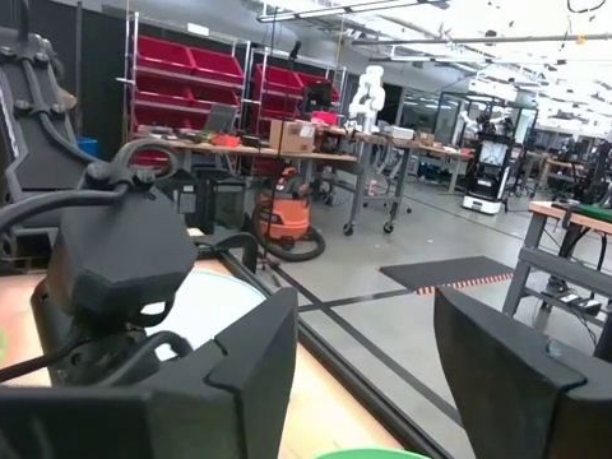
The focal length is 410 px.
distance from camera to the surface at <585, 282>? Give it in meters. The camera is 2.147 m from the surface at <585, 282>.
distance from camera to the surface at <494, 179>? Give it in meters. The camera is 5.461 m from the surface at <494, 179>.
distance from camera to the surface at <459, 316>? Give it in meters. The camera is 0.088 m from the surface at <459, 316>.
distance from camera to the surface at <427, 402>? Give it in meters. The camera is 1.796 m from the surface at <427, 402>.
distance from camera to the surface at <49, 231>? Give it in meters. The camera is 0.241 m from the surface at <49, 231>.
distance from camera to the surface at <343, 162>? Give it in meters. The camera is 3.655 m from the surface at <343, 162>.
